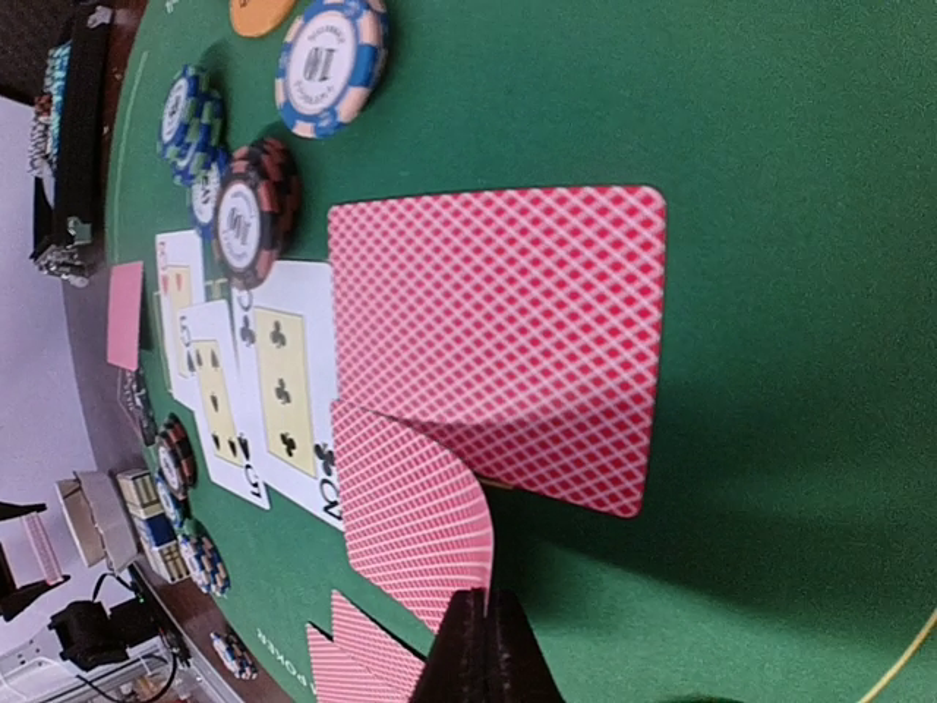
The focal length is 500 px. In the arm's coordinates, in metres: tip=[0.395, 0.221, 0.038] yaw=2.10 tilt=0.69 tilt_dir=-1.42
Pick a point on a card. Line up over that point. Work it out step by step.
Card: pixel (284, 328)
Going straight down, the gripper lands at: (538, 567)
Error right in the picture ≈ -0.091 m
Error up in the picture ≈ 0.051 m
Picture right, in the arm's axes = (cos(yaw), sin(yaw)) = (cos(2.10), sin(2.10)) = (-0.505, 0.863)
Picture up, in the arm's axes = (-sin(yaw), cos(yaw)) = (-0.863, -0.505)
Move = error right · picture right + error up · picture up = -0.091 · (-0.505, 0.863) + 0.051 · (-0.863, -0.505) = (0.002, -0.104) m
Target = tip + move = (0.395, 0.221) + (0.002, -0.104) = (0.397, 0.117) m
Distance to move = √(0.002² + (-0.104)²) = 0.104 m
Lined up before moving (within 0.02 m)? 0.104 ≥ 0.02, so no
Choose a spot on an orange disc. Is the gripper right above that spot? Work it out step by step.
Orange disc: pixel (261, 22)
Going straight down, the gripper lands at: (538, 567)
Error right in the picture ≈ -0.095 m
Error up in the picture ≈ 0.155 m
Picture right, in the arm's axes = (cos(yaw), sin(yaw)) = (cos(2.10), sin(2.10)) = (-0.505, 0.863)
Picture up, in the arm's axes = (-sin(yaw), cos(yaw)) = (-0.863, -0.505)
Move = error right · picture right + error up · picture up = -0.095 · (-0.505, 0.863) + 0.155 · (-0.863, -0.505) = (-0.086, -0.160) m
Target = tip + move = (0.395, 0.221) + (-0.086, -0.160) = (0.309, 0.061) m
Distance to move = √((-0.086)² + (-0.160)²) = 0.182 m
Lined up (within 0.02 m)? 0.182 ≥ 0.02, so no
